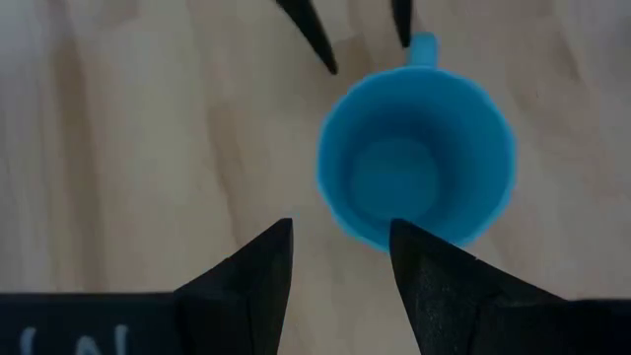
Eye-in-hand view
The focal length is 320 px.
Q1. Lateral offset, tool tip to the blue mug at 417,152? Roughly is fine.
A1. Estimate: 6 cm to the right.

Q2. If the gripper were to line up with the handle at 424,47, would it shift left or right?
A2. Should be right.

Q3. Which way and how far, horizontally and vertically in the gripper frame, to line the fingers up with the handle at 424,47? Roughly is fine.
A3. Move 5 cm to the right and 6 cm up.

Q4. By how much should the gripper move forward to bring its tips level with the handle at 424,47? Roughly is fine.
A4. Looks like 9 cm.

